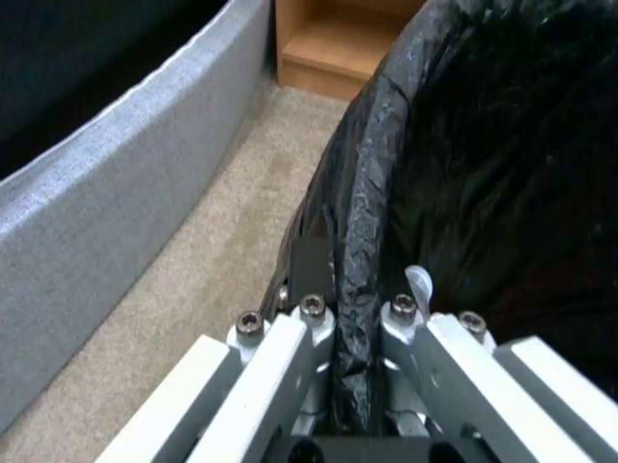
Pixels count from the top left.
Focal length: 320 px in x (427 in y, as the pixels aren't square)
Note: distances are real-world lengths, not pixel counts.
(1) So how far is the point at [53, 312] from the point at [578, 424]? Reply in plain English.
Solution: 17.6 inches or so.
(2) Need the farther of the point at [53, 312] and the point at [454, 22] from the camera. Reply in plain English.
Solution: The point at [53, 312] is further.
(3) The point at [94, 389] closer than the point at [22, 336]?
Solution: No
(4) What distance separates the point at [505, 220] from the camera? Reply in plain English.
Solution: The depth is 8.2 inches.
